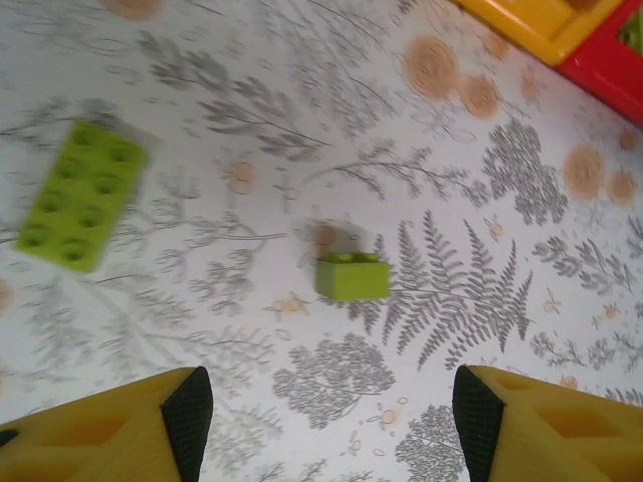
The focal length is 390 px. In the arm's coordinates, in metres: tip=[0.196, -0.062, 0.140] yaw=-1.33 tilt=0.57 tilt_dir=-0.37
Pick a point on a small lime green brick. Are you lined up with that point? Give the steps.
Small lime green brick: at (352, 276)
Where the gripper would land: (250, 305)
Gap right in the picture ≈ 0.047 m
Gap up in the picture ≈ 0.016 m
Picture right, in the arm's axes = (cos(yaw), sin(yaw)) = (cos(-1.33), sin(-1.33)) = (0.238, -0.971)
Picture up, in the arm's axes = (-sin(yaw), cos(yaw)) = (0.971, 0.238)
Move = gap right × picture right + gap up × picture up = 0.047 × (0.238, -0.971) + 0.016 × (0.971, 0.238) = (0.027, -0.042) m
New position = tip + move = (0.196, -0.062) + (0.027, -0.042) = (0.223, -0.104) m
Distance to move = √(0.027² + (-0.042)²) = 0.050 m
Lined up (within 0.02 m)? 0.050 ≥ 0.02, so no
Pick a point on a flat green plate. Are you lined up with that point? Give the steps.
Flat green plate: at (80, 196)
Where the gripper would land: (250, 305)
Gap right in the picture ≈ -0.078 m
Gap up in the picture ≈ 0.056 m
Picture right, in the arm's axes = (cos(yaw), sin(yaw)) = (cos(-1.33), sin(-1.33)) = (0.238, -0.971)
Picture up, in the arm's axes = (-sin(yaw), cos(yaw)) = (0.971, 0.238)
Move = gap right × picture right + gap up × picture up = -0.078 × (0.238, -0.971) + 0.056 × (0.971, 0.238) = (0.036, 0.089) m
New position = tip + move = (0.196, -0.062) + (0.036, 0.089) = (0.232, 0.027) m
Distance to move = √(0.036² + 0.089²) = 0.096 m
Lined up (within 0.02 m)? 0.096 ≥ 0.02, so no
